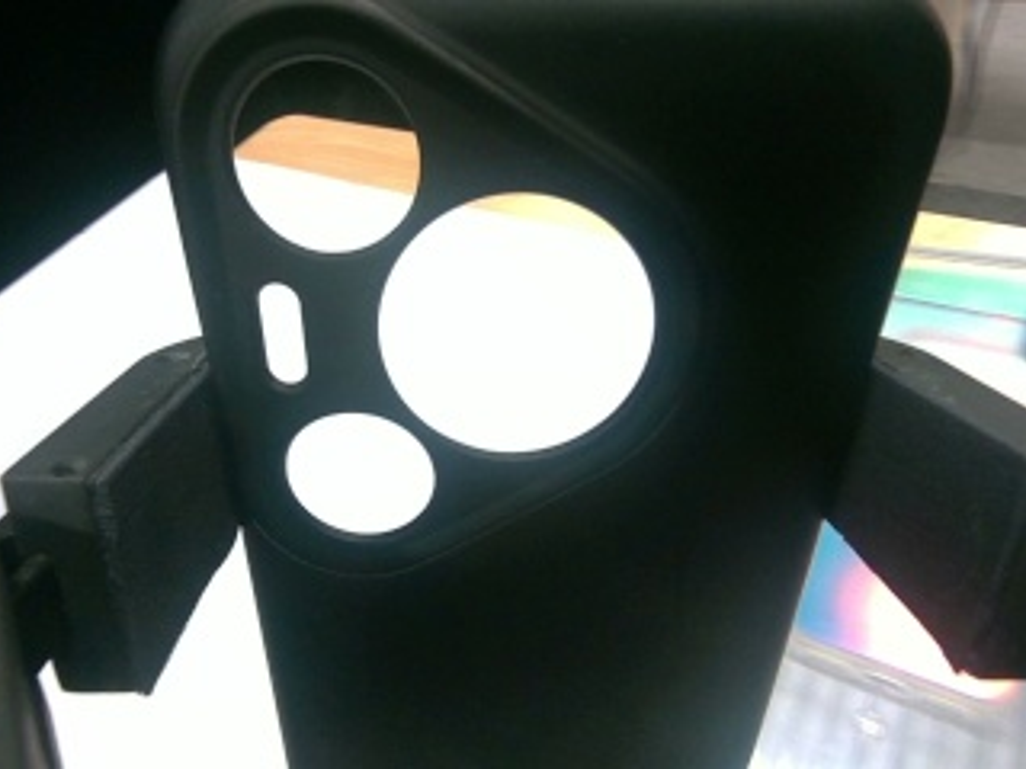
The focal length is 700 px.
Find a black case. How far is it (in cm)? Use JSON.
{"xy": [546, 632], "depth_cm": 9.3}
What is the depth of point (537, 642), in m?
0.093
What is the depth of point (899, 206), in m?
0.074
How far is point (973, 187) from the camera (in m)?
1.363
